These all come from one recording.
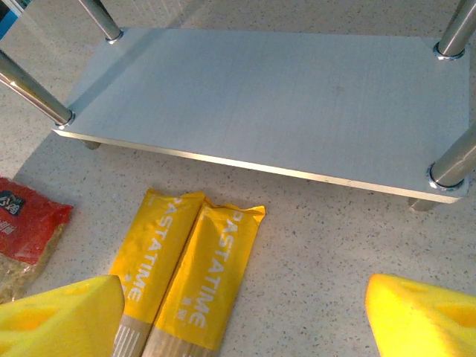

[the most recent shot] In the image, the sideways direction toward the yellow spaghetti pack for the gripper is left.
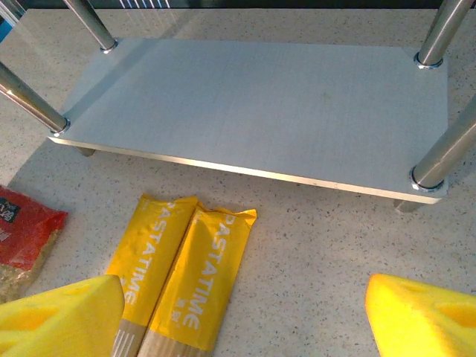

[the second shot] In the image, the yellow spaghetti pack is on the left.
